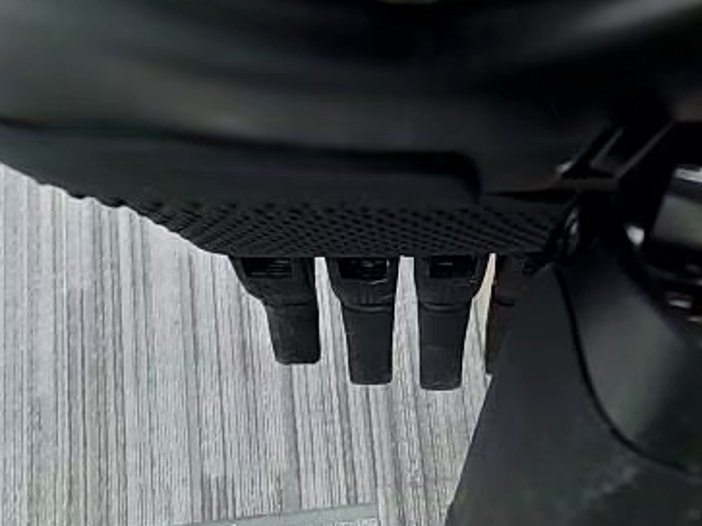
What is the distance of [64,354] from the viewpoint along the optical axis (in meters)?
0.613

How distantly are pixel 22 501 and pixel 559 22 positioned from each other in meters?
0.662

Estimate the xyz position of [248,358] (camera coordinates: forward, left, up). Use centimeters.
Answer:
(59.1, 10.2, -9.7)

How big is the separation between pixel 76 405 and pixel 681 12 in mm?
641

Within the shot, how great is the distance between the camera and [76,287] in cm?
63.9

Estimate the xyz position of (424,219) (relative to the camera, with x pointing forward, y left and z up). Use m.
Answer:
(0.076, -0.010, 0.005)

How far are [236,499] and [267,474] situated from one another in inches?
1.43

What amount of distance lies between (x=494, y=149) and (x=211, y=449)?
558 mm

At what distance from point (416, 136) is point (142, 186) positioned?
32 mm

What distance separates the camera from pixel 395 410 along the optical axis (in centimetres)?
54.3

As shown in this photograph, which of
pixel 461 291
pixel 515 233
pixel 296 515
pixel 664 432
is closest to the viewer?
pixel 664 432

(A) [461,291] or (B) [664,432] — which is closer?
(B) [664,432]

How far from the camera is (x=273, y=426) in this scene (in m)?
0.561

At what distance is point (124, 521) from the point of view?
547 millimetres

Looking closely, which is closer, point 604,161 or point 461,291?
point 604,161

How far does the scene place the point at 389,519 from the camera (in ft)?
1.670

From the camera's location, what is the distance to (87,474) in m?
0.567

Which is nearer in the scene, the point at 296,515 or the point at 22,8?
the point at 22,8

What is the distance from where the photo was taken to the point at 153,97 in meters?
0.056

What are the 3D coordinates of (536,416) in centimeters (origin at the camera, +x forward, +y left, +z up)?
(6.0, -2.0, -1.7)

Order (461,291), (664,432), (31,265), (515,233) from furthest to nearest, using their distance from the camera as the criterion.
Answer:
(31,265) → (461,291) → (515,233) → (664,432)

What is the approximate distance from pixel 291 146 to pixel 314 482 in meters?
0.523

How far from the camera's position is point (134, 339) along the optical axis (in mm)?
613
